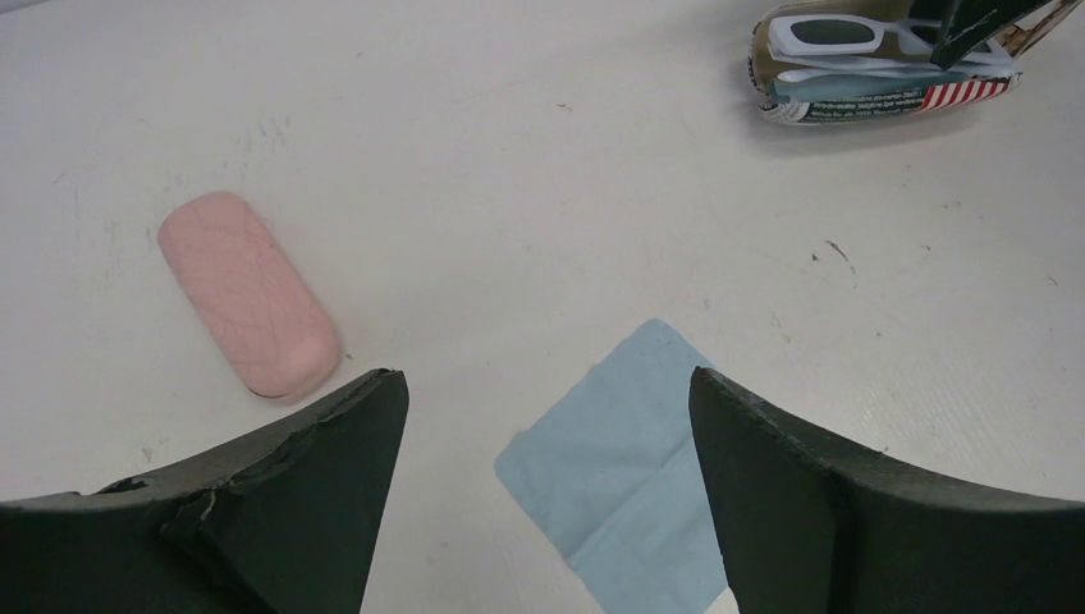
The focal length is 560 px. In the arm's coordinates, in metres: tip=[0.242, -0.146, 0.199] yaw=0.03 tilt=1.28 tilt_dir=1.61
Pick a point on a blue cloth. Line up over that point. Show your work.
Blue cloth: at (627, 462)
Going straight down, the gripper lands at: (561, 469)
Gap right in the picture ≈ 0.038 m
Gap up in the picture ≈ 0.004 m
Picture right, in the arm's axes = (cos(yaw), sin(yaw)) = (cos(0.03), sin(0.03)) = (1.000, 0.030)
Picture up, in the arm's axes = (-sin(yaw), cos(yaw)) = (-0.030, 1.000)
Move = gap right × picture right + gap up × picture up = 0.038 × (1.000, 0.030) + 0.004 × (-0.030, 1.000) = (0.038, 0.005) m
Target = tip + move = (0.242, -0.146) + (0.038, 0.005) = (0.280, -0.141) m
Distance to move = √(0.038² + 0.005²) = 0.038 m
Lined up already (within 0.02 m)? 0.038 ≥ 0.02, so no
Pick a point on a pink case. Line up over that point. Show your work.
Pink case: at (248, 294)
Going straight down, the gripper lands at: (561, 469)
Gap right in the picture ≈ -0.189 m
Gap up in the picture ≈ 0.099 m
Picture right, in the arm's axes = (cos(yaw), sin(yaw)) = (cos(0.03), sin(0.03)) = (1.000, 0.030)
Picture up, in the arm's axes = (-sin(yaw), cos(yaw)) = (-0.030, 1.000)
Move = gap right × picture right + gap up × picture up = -0.189 × (1.000, 0.030) + 0.099 × (-0.030, 1.000) = (-0.192, 0.093) m
Target = tip + move = (0.242, -0.146) + (-0.192, 0.093) = (0.050, -0.053) m
Distance to move = √((-0.192)² + 0.093²) = 0.213 m
Lined up already (within 0.02 m)? 0.213 ≥ 0.02, so no
